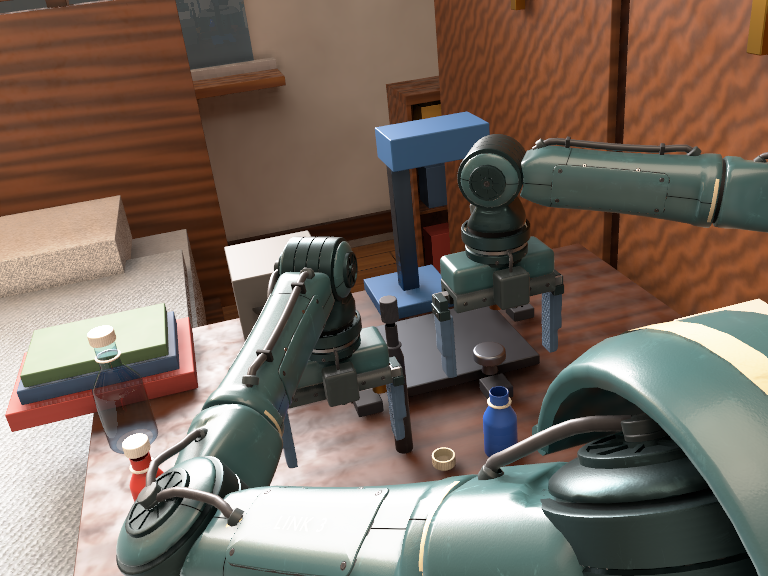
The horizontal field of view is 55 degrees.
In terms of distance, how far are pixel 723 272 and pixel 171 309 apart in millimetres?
1081

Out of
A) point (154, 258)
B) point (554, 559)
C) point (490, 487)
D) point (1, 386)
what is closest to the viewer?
point (554, 559)

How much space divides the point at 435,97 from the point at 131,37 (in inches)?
35.23

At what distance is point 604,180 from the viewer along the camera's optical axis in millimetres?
666

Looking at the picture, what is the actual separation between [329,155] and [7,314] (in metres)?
1.771

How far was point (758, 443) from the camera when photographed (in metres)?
0.206

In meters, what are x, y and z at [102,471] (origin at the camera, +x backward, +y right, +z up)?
(-0.929, -0.357, -0.233)

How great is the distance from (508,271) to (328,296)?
18.9 cm

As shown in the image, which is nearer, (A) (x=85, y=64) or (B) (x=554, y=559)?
(B) (x=554, y=559)

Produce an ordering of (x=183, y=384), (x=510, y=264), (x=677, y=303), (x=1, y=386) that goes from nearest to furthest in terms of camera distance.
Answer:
(x=510, y=264) < (x=183, y=384) < (x=677, y=303) < (x=1, y=386)

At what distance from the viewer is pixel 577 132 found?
54.73 inches

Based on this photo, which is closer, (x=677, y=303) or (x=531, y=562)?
(x=531, y=562)

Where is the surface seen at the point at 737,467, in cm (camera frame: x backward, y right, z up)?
(-20.5, 9.9, -5.0)

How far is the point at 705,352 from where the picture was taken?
0.239 metres

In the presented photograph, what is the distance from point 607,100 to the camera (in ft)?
4.159

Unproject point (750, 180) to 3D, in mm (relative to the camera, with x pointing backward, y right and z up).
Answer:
(-621, 311, 91)

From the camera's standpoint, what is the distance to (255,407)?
0.537 metres

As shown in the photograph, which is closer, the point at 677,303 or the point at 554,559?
the point at 554,559

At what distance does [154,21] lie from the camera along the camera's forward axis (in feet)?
6.492

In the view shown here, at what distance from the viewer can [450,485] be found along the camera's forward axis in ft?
1.065

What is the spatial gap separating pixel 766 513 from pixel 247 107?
2.985 m

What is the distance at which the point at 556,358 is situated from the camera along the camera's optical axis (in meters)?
1.053

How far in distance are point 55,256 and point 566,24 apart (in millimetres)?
1234
